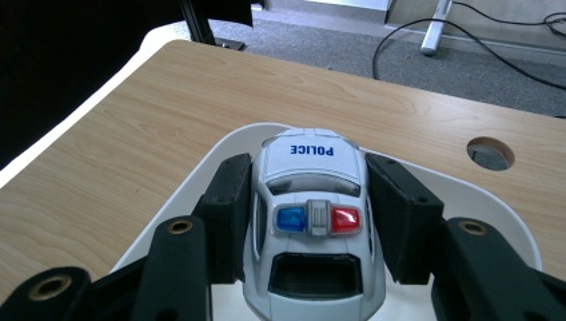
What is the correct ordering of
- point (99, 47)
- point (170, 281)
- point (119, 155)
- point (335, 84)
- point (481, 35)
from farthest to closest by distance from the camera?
point (481, 35), point (99, 47), point (335, 84), point (119, 155), point (170, 281)

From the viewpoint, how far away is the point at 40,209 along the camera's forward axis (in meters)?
0.352

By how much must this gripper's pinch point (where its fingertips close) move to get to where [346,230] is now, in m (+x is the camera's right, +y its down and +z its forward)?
(0.008, 0.012, -0.036)

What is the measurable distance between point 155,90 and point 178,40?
0.142m

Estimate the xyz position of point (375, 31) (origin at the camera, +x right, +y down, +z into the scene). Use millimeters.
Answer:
(514, -708, 1592)

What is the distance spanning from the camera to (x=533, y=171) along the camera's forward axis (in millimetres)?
318

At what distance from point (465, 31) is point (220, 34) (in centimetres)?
134.3

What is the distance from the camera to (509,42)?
1429 millimetres

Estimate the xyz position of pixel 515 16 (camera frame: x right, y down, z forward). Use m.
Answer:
(1.247, -0.764, 1.540)

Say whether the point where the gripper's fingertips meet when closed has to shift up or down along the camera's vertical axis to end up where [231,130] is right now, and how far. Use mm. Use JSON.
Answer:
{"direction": "up", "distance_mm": 47}

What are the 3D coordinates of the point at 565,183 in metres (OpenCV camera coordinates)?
(0.300, 0.025, 0.306)

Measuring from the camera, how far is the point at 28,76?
0.983 m

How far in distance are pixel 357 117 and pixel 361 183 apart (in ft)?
1.059

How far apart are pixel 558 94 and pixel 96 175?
5.419ft

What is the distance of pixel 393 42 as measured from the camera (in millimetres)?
1523

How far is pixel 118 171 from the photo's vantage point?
0.375m

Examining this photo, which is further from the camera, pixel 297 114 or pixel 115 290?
pixel 297 114

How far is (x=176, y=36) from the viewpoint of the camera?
1540 millimetres

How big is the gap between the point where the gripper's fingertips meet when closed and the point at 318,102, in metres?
0.319

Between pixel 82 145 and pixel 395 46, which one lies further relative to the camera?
pixel 395 46

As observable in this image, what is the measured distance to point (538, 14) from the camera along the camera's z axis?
1535mm

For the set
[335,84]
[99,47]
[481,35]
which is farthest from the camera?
[481,35]

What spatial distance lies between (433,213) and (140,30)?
1.514m

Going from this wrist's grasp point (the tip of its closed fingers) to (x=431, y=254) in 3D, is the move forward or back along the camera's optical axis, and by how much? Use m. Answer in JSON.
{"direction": "back", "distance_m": 0.040}

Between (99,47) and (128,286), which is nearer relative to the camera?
(128,286)

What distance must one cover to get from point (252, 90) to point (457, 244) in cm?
41.1

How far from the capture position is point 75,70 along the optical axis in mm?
1110
